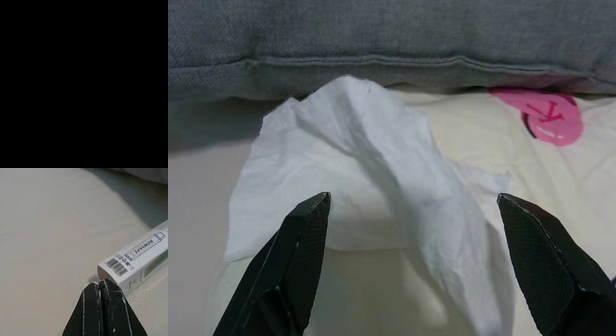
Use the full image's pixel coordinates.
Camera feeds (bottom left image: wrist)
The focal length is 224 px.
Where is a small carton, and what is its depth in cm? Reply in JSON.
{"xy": [154, 246], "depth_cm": 23.0}
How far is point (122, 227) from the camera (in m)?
0.294
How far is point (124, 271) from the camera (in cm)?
21.5
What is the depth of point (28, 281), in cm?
26.9
